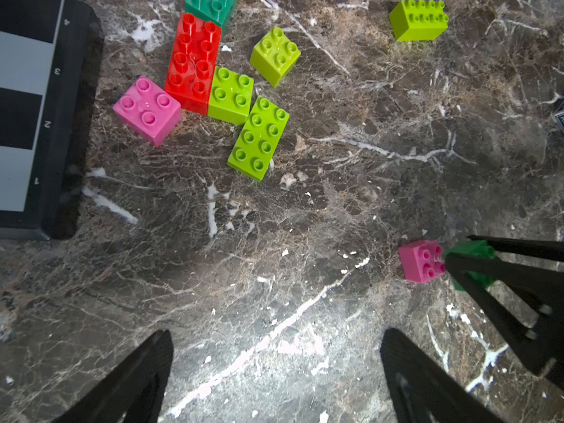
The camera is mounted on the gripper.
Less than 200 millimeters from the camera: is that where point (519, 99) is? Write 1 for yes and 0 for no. 0
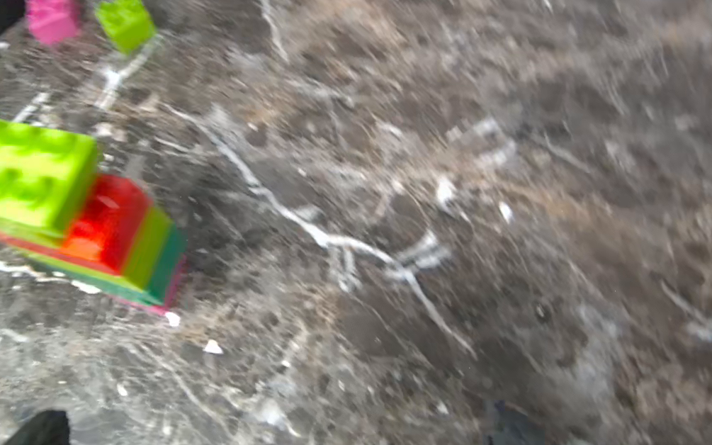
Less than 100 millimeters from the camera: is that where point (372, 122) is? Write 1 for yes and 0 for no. 0
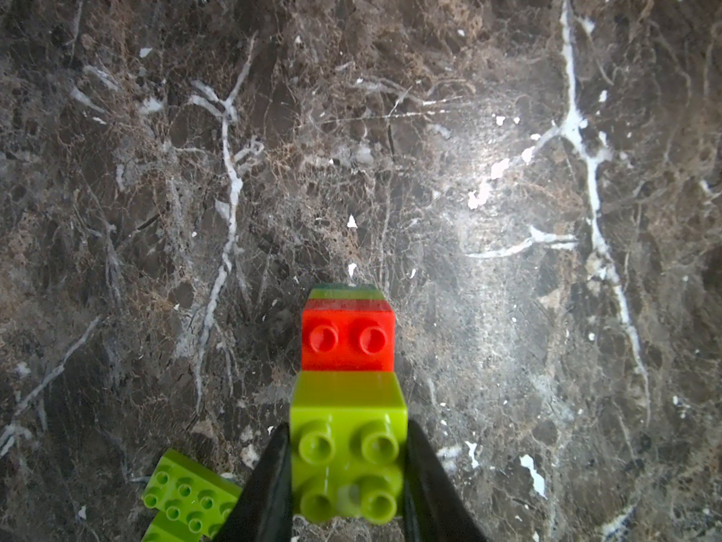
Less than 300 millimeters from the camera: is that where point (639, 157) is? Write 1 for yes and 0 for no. 1
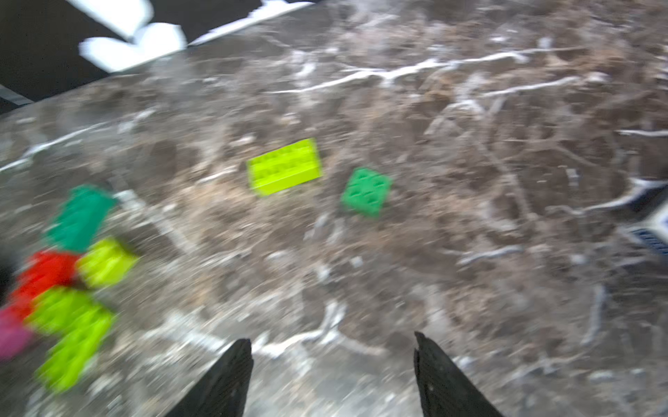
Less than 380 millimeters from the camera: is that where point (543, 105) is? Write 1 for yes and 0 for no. 1
